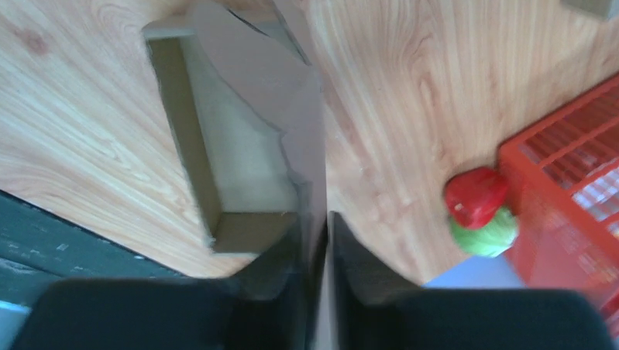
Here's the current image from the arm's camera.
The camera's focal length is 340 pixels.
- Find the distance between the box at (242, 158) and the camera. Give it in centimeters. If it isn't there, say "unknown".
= 31.0
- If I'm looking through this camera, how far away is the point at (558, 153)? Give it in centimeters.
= 41.9
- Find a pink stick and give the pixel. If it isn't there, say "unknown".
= unknown
